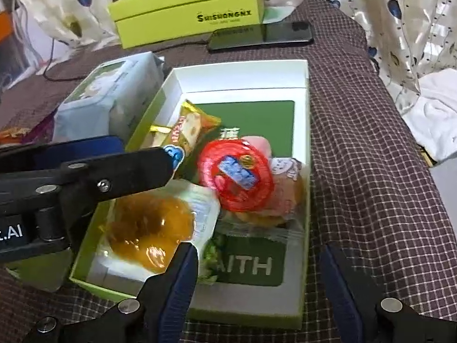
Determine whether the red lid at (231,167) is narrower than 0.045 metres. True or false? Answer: True.
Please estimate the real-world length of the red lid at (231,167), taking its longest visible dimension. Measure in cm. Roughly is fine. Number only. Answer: 5
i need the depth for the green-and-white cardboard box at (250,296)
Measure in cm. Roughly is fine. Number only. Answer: 17
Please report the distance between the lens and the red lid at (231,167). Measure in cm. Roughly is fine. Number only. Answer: 16
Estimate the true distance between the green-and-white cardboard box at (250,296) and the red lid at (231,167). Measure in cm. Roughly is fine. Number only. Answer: 8
